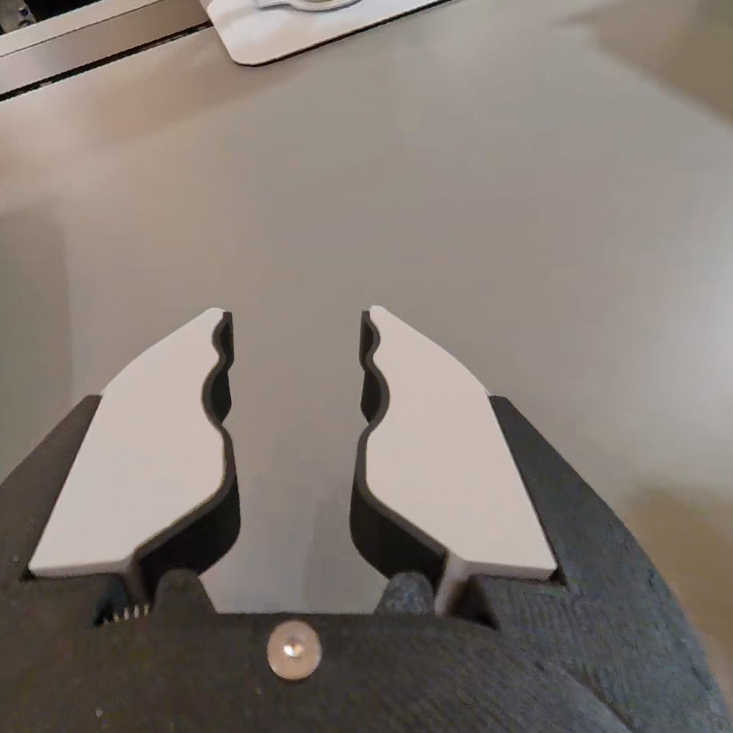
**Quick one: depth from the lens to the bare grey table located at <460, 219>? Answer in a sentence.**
From the viewpoint of this photo, the bare grey table located at <460, 219> is 249 mm away.

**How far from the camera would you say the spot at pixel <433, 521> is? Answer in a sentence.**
Measured from the camera, the spot at pixel <433, 521> is 71 mm away.

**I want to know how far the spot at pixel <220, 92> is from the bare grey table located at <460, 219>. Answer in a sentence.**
The bare grey table located at <460, 219> lies at a distance from the spot at pixel <220, 92> of about 239 mm.

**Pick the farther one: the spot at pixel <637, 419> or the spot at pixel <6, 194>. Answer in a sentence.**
Between the spot at pixel <637, 419> and the spot at pixel <6, 194>, the more distant from the lens is the spot at pixel <6, 194>.

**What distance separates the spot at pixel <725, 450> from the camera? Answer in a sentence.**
Looking through the camera, the spot at pixel <725, 450> is about 181 mm away.

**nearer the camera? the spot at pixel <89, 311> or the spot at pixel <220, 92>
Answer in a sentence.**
In this photo, of the spot at pixel <89, 311> and the spot at pixel <220, 92>, the one closer to the camera is the spot at pixel <89, 311>.

